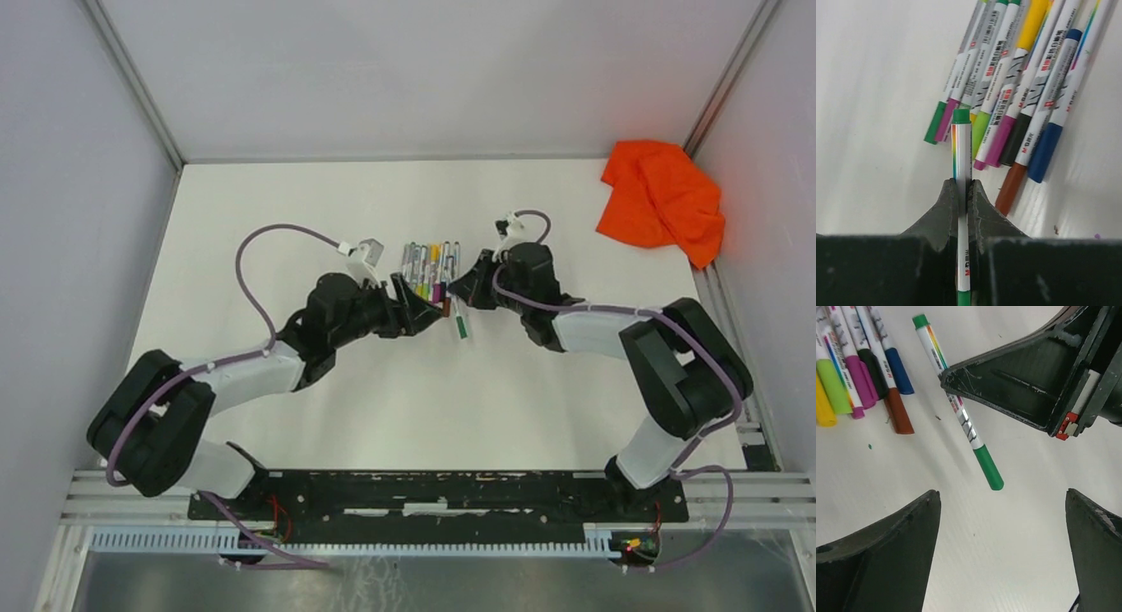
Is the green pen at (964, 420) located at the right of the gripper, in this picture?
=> No
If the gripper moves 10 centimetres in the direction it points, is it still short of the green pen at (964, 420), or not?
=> No
